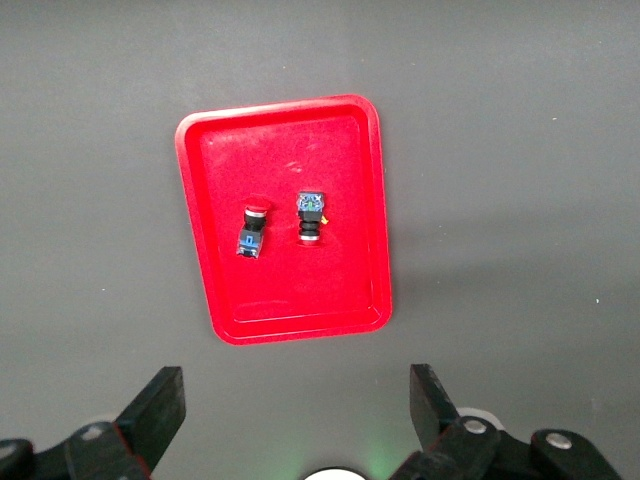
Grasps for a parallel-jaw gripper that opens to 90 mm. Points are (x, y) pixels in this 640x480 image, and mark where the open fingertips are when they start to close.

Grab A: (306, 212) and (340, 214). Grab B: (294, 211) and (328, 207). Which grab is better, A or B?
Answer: B

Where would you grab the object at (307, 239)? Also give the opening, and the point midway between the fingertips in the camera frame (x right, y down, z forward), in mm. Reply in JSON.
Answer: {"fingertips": [[292, 219], [334, 218]], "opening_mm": 60, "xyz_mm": [-14, -35, 549]}

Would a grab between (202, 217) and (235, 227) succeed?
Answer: No

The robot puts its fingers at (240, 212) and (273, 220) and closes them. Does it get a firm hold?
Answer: Yes

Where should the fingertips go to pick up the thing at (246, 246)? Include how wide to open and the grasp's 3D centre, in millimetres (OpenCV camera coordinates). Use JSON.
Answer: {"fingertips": [[237, 225], [271, 233]], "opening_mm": 50, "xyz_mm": [-98, -21, 552]}

